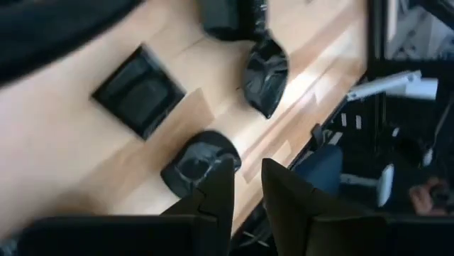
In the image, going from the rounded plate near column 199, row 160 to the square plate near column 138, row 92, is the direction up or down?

up

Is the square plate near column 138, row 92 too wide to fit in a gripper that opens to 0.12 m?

no

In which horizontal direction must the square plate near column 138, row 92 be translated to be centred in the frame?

right

